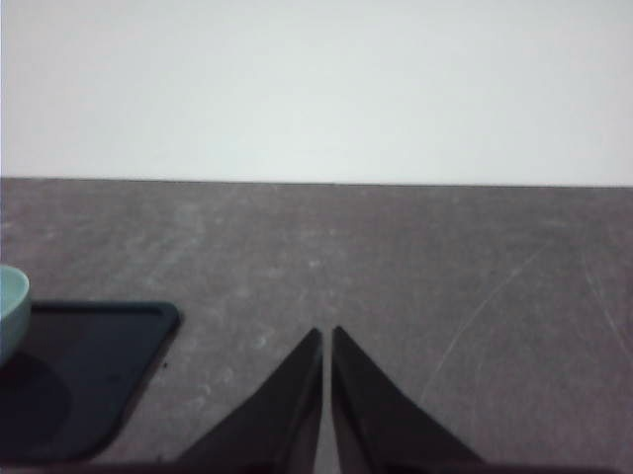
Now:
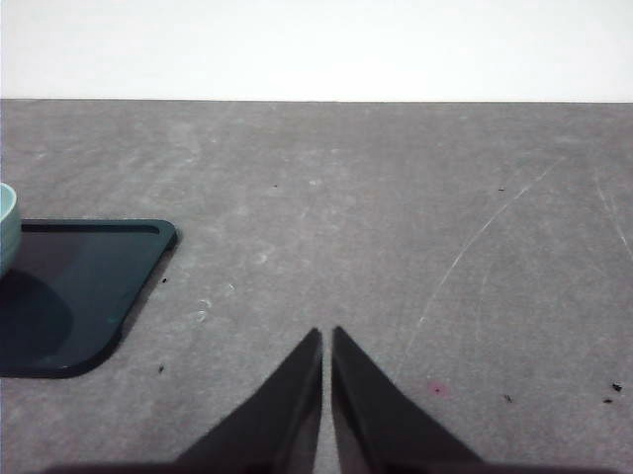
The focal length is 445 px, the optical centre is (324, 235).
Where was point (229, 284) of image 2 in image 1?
[229, 369]
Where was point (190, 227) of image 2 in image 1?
[192, 309]
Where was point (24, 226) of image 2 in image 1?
[32, 309]
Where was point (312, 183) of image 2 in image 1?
[311, 264]
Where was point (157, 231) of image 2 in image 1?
[160, 313]
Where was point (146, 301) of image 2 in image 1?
[147, 387]
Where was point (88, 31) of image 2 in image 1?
[105, 118]
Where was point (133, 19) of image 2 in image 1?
[147, 109]
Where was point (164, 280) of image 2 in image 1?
[165, 365]
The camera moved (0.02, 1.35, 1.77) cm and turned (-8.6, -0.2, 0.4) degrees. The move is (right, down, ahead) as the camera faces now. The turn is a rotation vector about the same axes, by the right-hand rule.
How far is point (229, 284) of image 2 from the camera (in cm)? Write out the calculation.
In image 1: (229, 369)
Lens distortion: small
Corrected for the turn = (229, 369) rotated by (8.6, 0.2, -0.4) degrees = (234, 299)
Parallax in y = 299 - 284 = 15 px
Pixels from centre = 299 - 235 = 64 px
Depth = (focal length * move down - pixels from centre * move ahead) / parallax = (445 * 1.35 - 64 * 1.77) / 15 = (600.75 - 113.28) / 15 = 487.47 / 15 = 32.5 cm
